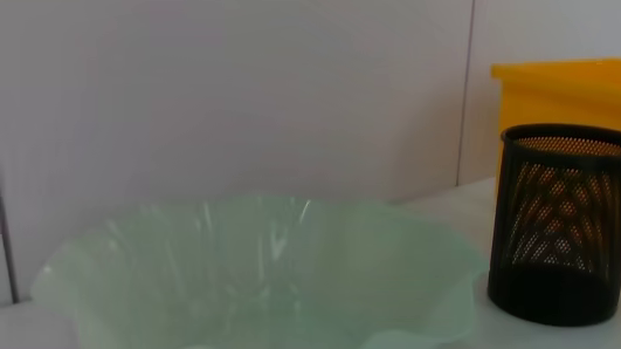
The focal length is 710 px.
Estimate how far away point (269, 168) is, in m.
0.518
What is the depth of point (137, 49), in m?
0.425
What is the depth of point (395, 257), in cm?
41.9
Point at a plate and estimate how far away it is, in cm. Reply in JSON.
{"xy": [270, 301], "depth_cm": 42.4}
